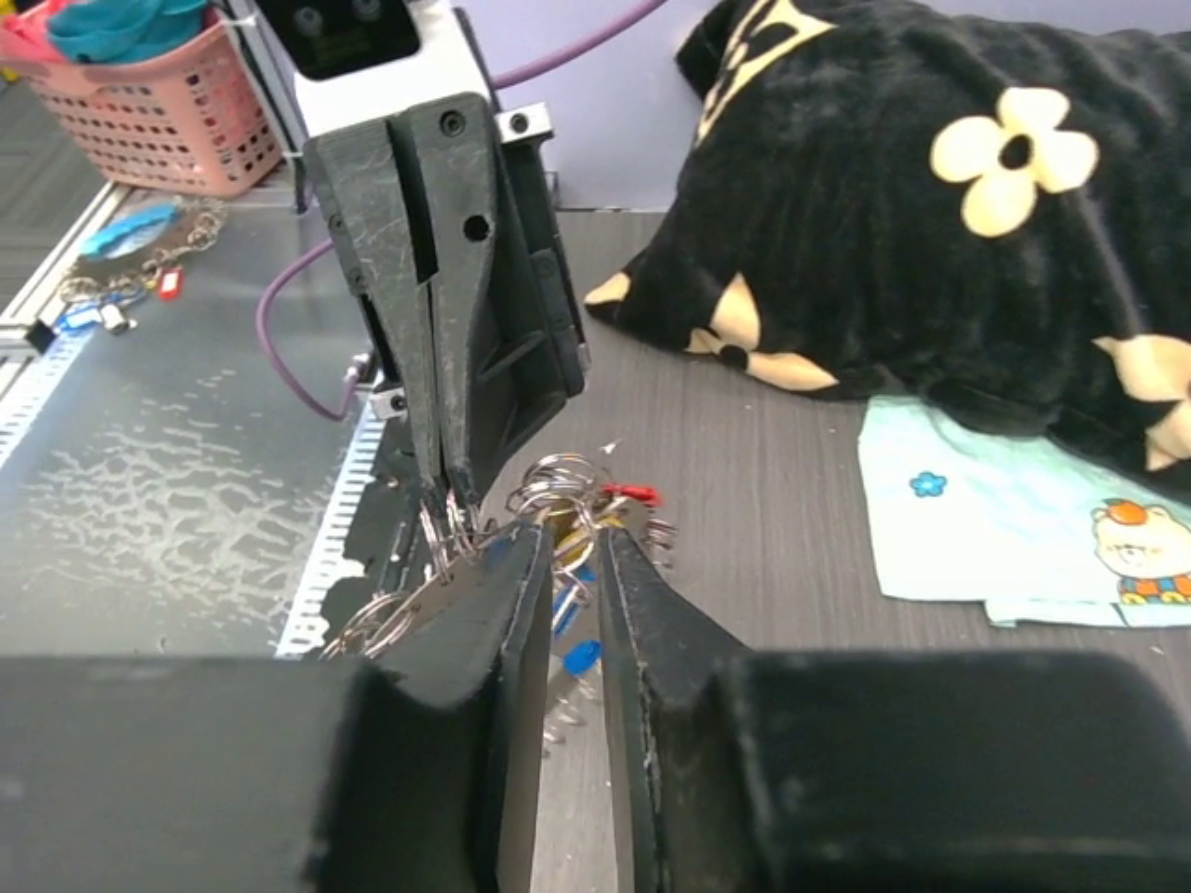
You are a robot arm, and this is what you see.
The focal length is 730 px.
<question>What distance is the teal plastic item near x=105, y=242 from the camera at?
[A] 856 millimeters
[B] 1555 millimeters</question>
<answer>[A] 856 millimeters</answer>
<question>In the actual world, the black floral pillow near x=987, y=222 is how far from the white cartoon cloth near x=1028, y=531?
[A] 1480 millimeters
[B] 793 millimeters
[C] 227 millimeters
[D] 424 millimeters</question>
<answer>[C] 227 millimeters</answer>
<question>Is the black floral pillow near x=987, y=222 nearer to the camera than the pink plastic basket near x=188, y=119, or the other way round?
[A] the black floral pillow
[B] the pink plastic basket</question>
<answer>[A] the black floral pillow</answer>
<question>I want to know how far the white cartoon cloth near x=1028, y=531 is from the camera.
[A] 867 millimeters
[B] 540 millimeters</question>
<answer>[B] 540 millimeters</answer>
